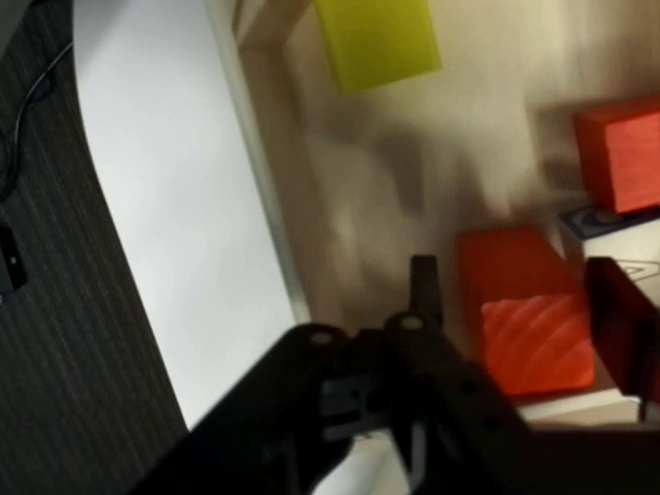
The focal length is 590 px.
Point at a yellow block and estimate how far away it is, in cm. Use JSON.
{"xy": [378, 27], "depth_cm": 16.0}
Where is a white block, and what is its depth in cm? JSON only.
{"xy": [637, 257], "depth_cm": 18.5}
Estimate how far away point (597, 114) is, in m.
0.19
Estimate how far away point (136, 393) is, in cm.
114.0
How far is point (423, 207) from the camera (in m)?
0.21
